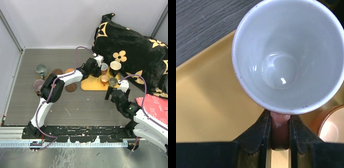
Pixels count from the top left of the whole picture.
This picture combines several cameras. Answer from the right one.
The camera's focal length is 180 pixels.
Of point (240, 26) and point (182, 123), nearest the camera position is point (240, 26).
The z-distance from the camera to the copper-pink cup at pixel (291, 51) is 0.14 metres.
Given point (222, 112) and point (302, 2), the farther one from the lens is point (222, 112).
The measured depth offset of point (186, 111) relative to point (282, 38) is 0.05 metres.
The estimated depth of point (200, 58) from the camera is 0.18 metres.
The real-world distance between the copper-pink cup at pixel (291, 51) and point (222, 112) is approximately 0.09 metres.
